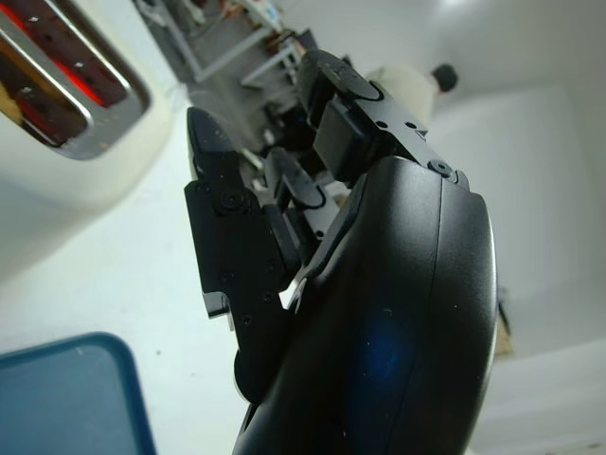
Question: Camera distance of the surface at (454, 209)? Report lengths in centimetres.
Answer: 6.9

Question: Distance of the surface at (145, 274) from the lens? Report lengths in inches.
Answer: 11.8

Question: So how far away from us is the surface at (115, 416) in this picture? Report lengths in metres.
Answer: 0.221

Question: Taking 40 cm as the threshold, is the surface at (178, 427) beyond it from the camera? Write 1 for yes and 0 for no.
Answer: 0

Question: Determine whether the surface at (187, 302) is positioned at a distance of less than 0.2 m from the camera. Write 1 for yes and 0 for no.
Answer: 0

